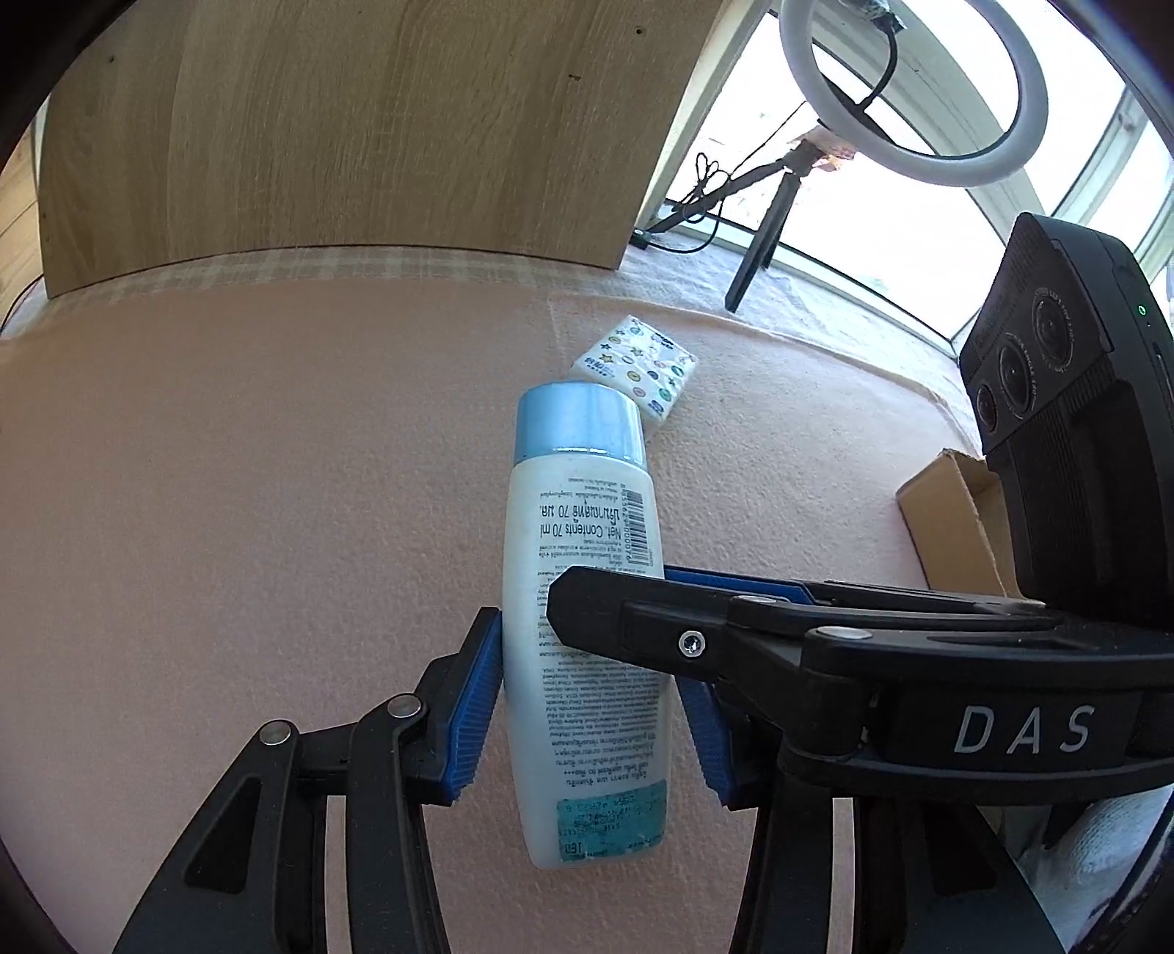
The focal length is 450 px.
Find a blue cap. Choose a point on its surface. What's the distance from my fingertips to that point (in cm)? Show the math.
Where the fingertips would meet: pixel (588, 617), depth ~ 13.1 cm
Blue cap: pixel (564, 415), depth ~ 13.4 cm
Forward = object depth - fingertip depth = 13.4 - 13.1 = 0.3 cm
Right of the fingertips ~ -0.7 cm
Down from the fingertips ~ -6.0 cm
Straight-line distance = sqrt(forward**2 + right**2 + down**2) = sqrt(0.3**2 + (-0.7)**2 + (-6.0)**2) = 6.0 cm
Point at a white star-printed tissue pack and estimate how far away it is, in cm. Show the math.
Location: (633, 359)
Opposite edges: (600, 340), (680, 395)
Span in pixels = sqrt((680 - 600)**2 + (395 - 340)**2) = 97 px
Real span ~ 5.2 cm
Depth = focal length * real span / span in pixels = 450 * 5.2 / 97 = 24.1 cm
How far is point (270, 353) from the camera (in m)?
0.191
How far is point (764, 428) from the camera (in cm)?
29.1
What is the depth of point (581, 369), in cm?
22.1
